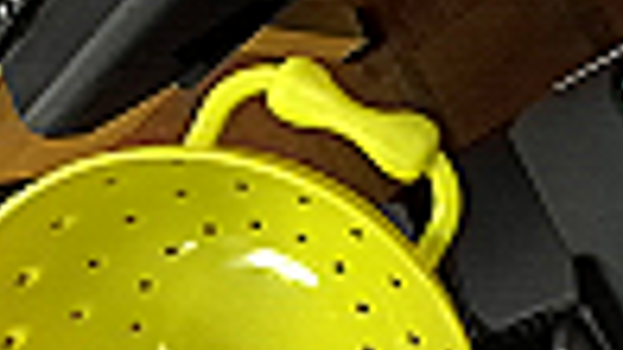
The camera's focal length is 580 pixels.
farther from camera: the surface at <244, 194> or the surface at <454, 98>? The surface at <454, 98> is the more distant one.
farther from camera: the surface at <384, 232> or the surface at <187, 251>? The surface at <187, 251> is the more distant one.
farther from camera: the surface at <98, 194> or the surface at <568, 321>? The surface at <568, 321> is the more distant one.
At what distance from the camera does the surface at <276, 232> appear in cm? It's roughly 17.0 centimeters from the lens.
Estimate the real-world distance between the surface at <384, 232> and the surface at <454, 98>. Answer in cm. Close to 90.2 centimeters.
